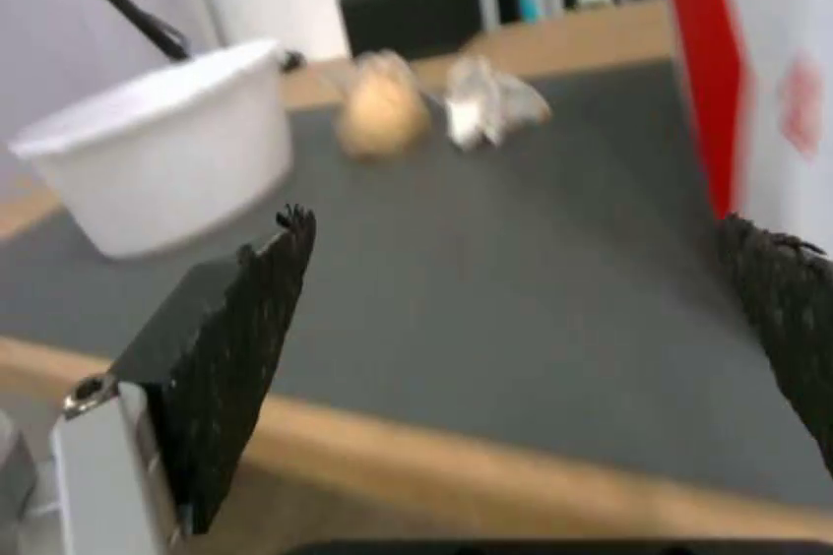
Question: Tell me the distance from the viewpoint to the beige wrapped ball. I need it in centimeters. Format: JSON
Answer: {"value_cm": 44.7}

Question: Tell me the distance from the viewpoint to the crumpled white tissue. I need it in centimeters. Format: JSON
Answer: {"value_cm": 42.2}

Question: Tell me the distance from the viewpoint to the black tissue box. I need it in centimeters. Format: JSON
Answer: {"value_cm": 73.5}

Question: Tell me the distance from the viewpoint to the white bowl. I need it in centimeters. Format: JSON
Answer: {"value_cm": 38.4}

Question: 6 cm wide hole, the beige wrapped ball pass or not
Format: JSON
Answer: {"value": false}

